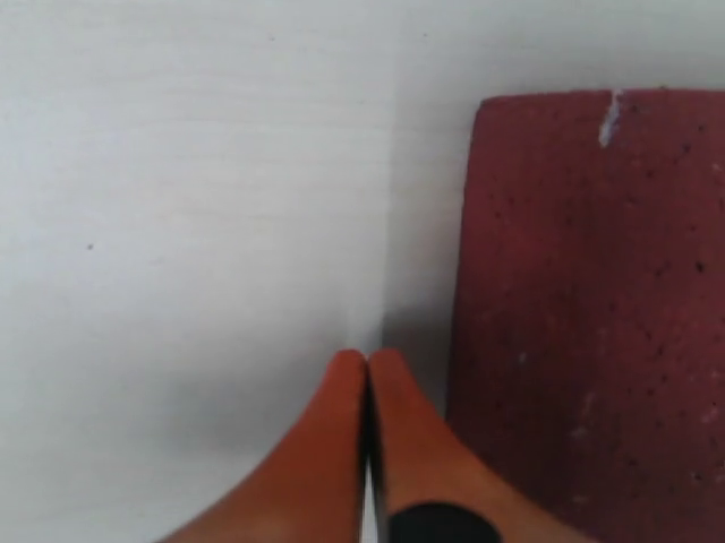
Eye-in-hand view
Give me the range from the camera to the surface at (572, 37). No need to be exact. About 14 cm.
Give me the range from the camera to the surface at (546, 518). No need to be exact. About 6 cm.
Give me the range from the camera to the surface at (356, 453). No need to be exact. About 8 cm.
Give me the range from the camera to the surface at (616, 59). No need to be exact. About 14 cm.
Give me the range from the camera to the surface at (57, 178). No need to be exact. About 11 cm.
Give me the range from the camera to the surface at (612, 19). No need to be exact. About 14 cm.
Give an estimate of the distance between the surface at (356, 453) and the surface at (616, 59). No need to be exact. ~12 cm
